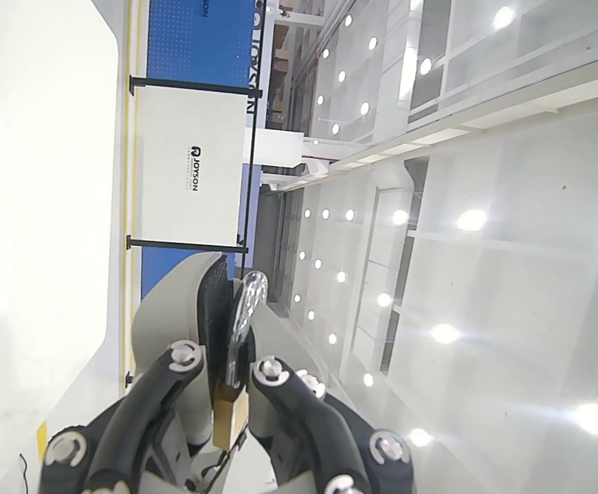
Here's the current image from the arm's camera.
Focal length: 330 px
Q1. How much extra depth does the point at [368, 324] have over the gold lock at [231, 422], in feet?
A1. 20 feet

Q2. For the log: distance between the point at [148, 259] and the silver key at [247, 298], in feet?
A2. 11 feet

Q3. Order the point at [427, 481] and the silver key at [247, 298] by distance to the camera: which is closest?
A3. The silver key at [247, 298]

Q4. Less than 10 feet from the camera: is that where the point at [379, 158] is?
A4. No

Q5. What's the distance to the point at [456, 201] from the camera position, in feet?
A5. 17 feet

